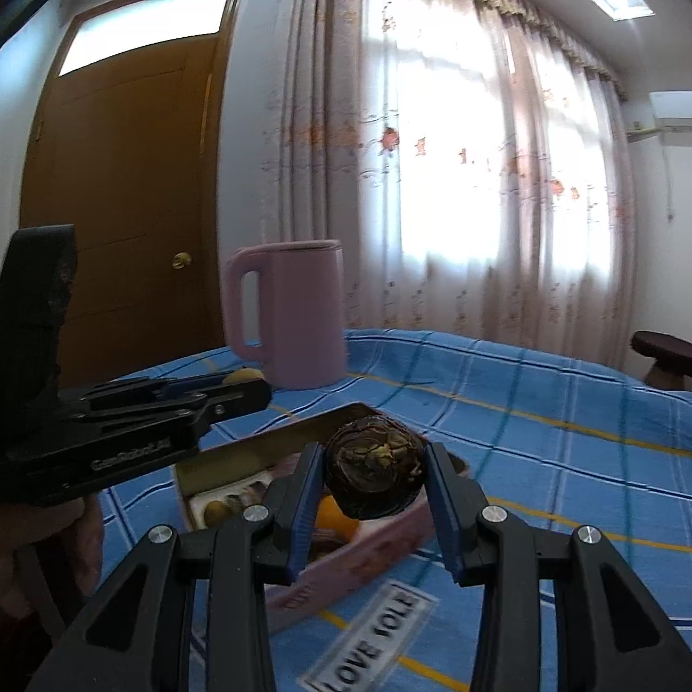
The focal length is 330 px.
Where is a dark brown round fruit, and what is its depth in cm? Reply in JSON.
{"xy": [372, 460], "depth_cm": 10.6}
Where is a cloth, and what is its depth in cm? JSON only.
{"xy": [567, 443], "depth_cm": 31.4}
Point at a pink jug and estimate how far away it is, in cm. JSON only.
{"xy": [301, 352], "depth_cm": 46.4}
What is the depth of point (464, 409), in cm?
40.1
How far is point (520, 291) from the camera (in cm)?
132.9
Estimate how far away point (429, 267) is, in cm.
124.6
